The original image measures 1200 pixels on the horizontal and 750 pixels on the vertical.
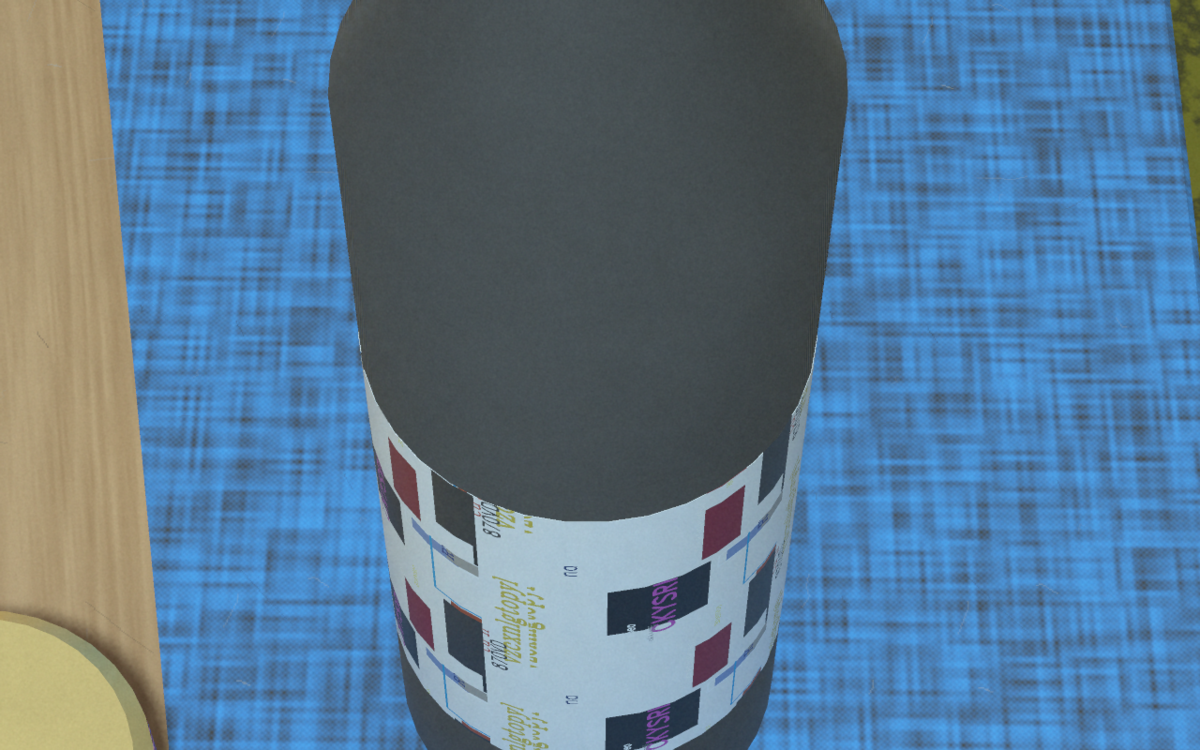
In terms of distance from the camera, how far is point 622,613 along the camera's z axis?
0.573 metres

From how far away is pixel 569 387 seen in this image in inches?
19.54

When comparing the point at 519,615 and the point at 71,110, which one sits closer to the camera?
the point at 519,615

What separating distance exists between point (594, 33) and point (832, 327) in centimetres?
30.3

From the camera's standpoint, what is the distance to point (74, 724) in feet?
2.124

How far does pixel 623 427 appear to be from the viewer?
50.9 centimetres

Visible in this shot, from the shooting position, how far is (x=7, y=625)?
0.660 metres

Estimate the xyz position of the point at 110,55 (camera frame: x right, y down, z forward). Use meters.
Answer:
(-0.132, -0.086, 0.784)

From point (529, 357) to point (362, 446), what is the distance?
240 millimetres

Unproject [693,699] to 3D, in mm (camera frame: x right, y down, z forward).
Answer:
(20, 69, 622)

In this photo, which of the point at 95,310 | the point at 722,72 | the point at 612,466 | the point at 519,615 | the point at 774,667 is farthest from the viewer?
the point at 95,310

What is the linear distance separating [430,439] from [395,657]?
17.1 centimetres

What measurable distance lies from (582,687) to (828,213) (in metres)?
0.142

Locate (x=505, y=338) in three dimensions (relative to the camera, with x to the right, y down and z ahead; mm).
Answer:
(-16, -6, 487)

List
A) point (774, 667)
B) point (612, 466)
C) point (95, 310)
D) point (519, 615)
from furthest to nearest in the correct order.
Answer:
point (95, 310), point (774, 667), point (519, 615), point (612, 466)

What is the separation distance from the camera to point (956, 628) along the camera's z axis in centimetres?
69.9

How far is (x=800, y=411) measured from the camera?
55.7 centimetres

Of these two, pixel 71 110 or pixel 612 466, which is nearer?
pixel 612 466

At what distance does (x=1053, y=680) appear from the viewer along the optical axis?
692mm

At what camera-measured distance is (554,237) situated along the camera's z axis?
0.466 m

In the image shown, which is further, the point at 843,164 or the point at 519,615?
the point at 843,164

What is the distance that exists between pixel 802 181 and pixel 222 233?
1.002ft

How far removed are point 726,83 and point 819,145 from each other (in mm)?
28
